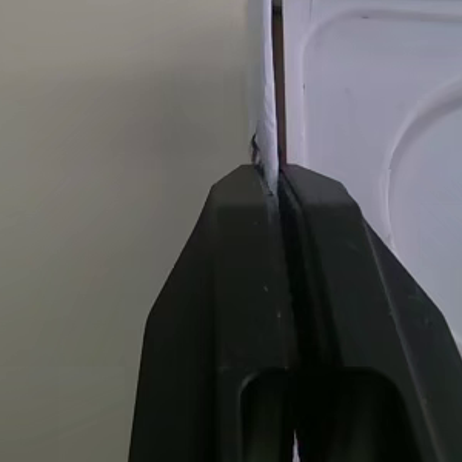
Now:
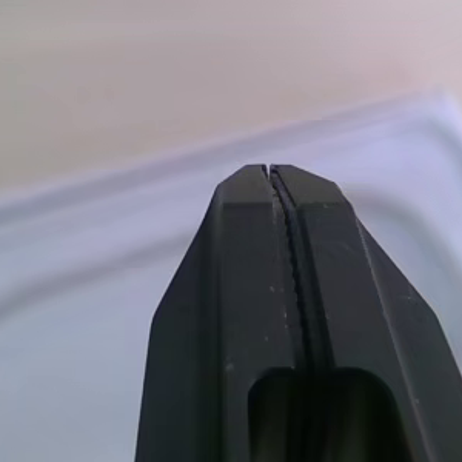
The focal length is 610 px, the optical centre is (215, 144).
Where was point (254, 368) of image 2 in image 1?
on the gripper
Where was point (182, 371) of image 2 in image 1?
on the gripper
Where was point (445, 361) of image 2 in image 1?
on the gripper
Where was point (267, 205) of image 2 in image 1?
on the gripper
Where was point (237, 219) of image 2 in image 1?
on the gripper
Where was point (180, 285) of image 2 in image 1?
on the gripper
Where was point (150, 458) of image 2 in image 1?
on the gripper
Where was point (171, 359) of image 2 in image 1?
on the gripper
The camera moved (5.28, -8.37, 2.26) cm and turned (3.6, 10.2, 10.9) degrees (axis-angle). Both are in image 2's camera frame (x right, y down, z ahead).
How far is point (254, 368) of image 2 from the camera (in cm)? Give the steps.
In image 1: it moves with the camera, so can't triangulate
Depth ≈ 5.6 cm
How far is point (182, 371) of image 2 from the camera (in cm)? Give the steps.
In image 1: it moves with the camera, so can't triangulate
Depth ≈ 5.9 cm
